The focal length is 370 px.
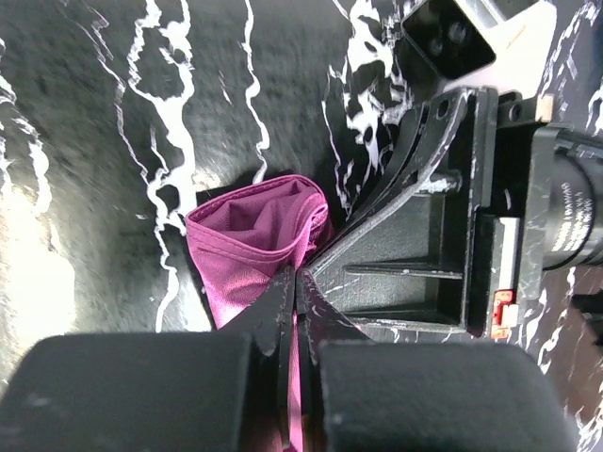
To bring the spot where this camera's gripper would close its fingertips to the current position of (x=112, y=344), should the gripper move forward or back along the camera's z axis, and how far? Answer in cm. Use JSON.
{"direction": "back", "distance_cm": 11.5}

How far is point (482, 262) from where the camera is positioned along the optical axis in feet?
0.476

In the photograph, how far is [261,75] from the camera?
164 millimetres

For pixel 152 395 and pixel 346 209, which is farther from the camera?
pixel 346 209

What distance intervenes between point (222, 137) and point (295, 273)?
2.80 inches

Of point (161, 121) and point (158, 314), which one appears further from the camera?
point (158, 314)

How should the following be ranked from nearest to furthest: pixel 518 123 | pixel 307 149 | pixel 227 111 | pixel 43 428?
pixel 43 428
pixel 518 123
pixel 227 111
pixel 307 149

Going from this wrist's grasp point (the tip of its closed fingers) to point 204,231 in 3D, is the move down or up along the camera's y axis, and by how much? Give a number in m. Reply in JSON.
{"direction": "up", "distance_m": 0.019}

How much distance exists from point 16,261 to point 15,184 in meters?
0.030

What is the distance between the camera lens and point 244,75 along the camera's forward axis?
0.529ft

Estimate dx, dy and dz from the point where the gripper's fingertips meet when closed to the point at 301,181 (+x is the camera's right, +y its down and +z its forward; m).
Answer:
(0.001, -0.041, 0.020)

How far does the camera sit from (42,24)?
0.419ft

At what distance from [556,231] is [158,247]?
0.562 ft

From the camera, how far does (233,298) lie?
0.153 meters

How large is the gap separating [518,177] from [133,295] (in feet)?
0.555

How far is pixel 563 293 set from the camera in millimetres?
326

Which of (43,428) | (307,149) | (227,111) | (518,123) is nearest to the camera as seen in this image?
(43,428)

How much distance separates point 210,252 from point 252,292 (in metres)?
0.023

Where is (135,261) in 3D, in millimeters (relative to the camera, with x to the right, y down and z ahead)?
(-74, 14, 161)

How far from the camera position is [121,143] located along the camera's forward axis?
147 mm

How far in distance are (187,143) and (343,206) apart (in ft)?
0.286

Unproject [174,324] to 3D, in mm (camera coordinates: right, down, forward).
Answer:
(-62, 46, 176)

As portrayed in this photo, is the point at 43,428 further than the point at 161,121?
No

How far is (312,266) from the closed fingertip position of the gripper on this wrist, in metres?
0.008

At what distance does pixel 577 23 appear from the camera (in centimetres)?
24.5

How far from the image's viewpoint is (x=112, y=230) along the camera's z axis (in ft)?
0.505

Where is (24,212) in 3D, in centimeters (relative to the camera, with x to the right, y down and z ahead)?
(-10.7, -0.7, 13.9)
